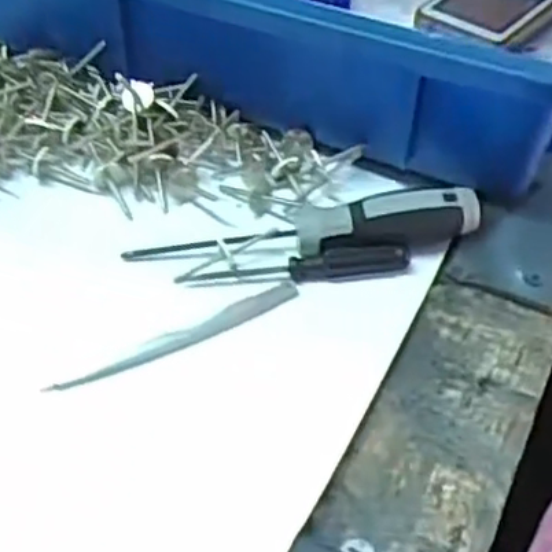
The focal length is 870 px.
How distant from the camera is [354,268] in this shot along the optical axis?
1.189 ft

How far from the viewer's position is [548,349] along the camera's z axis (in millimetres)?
346

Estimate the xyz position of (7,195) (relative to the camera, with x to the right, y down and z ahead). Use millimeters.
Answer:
(-124, -37, 398)

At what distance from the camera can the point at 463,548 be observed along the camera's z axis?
0.914 feet

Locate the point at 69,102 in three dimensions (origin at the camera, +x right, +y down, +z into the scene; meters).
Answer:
(-0.101, -0.085, 0.424)

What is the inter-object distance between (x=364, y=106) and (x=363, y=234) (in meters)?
0.07

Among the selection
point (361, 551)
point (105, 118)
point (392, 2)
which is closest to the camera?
point (361, 551)

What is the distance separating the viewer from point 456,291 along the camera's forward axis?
0.36 meters

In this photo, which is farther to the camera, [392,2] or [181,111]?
[392,2]

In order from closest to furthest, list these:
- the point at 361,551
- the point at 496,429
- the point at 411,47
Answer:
the point at 361,551
the point at 496,429
the point at 411,47

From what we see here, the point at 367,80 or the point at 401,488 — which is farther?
the point at 367,80

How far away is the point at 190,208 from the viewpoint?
39.4 centimetres

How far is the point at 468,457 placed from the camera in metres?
0.30

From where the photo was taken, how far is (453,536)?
282 mm

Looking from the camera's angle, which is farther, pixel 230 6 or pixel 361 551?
pixel 230 6

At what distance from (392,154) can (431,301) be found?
86 millimetres

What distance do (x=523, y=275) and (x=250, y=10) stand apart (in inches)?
6.35

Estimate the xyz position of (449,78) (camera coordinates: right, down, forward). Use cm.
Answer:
(6.9, -7.8, 35.0)

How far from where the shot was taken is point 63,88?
1.421 ft

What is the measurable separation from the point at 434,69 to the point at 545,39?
174 millimetres

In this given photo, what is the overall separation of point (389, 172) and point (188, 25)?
117 mm

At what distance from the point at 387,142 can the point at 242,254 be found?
0.09 meters

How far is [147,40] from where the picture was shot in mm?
430
